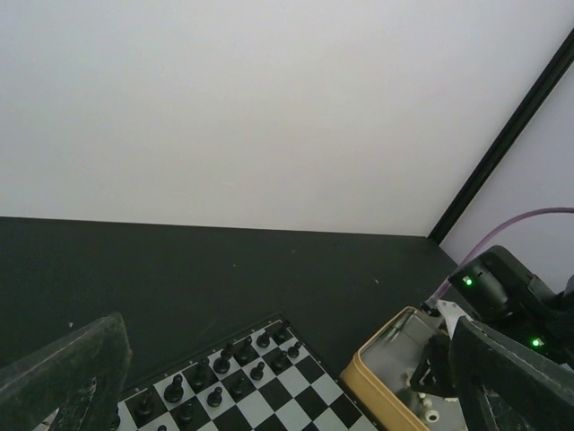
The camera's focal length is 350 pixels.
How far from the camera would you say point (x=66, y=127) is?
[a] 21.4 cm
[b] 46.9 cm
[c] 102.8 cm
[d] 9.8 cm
[b] 46.9 cm
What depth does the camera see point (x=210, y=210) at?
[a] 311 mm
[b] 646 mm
[b] 646 mm
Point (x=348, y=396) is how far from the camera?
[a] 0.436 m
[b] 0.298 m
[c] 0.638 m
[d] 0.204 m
[a] 0.436 m
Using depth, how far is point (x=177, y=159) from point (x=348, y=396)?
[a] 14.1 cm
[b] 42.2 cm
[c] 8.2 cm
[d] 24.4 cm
[b] 42.2 cm
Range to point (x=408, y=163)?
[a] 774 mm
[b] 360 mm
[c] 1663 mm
[a] 774 mm
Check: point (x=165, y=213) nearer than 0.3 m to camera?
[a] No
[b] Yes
[a] No
